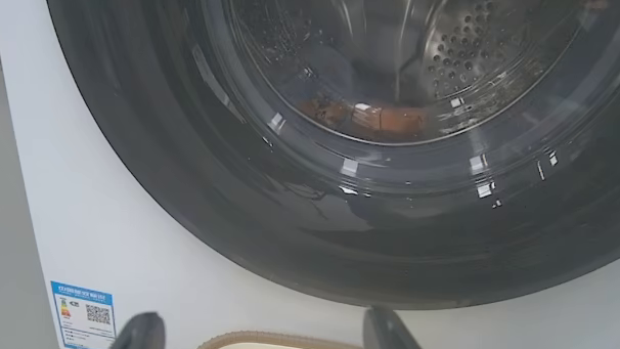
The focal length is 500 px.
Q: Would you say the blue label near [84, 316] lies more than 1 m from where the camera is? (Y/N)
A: N.
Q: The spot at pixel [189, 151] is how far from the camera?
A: About 0.365 m from the camera.
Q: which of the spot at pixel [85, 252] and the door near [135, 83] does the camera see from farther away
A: I think the spot at pixel [85, 252].
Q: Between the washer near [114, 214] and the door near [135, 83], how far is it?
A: 0.138 m
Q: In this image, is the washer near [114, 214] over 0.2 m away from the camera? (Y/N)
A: Y.
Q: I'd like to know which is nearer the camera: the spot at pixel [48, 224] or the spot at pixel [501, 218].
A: The spot at pixel [501, 218] is in front.
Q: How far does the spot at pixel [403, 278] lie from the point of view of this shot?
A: 0.394 m or so.
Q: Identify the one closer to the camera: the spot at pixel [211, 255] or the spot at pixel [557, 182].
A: Should be the spot at pixel [557, 182].
